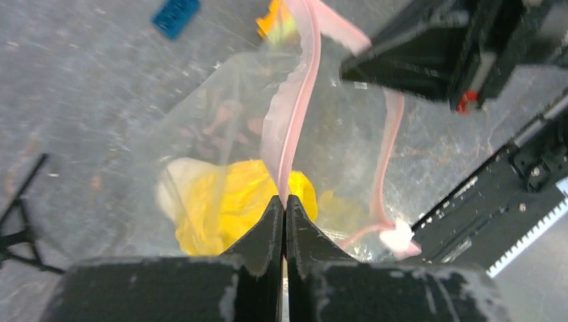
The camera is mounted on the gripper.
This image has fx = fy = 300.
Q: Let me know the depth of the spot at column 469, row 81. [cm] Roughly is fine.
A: Approx. 18 centimetres.
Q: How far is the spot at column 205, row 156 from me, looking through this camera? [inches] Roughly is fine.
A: Approx. 16 inches.
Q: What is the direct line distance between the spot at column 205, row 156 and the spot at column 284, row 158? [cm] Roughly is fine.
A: Approx. 29 centimetres.
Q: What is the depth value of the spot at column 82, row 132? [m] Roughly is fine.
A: Approx. 0.41 metres.
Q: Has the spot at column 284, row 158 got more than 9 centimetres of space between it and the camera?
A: Yes.
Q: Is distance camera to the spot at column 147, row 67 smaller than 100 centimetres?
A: Yes.
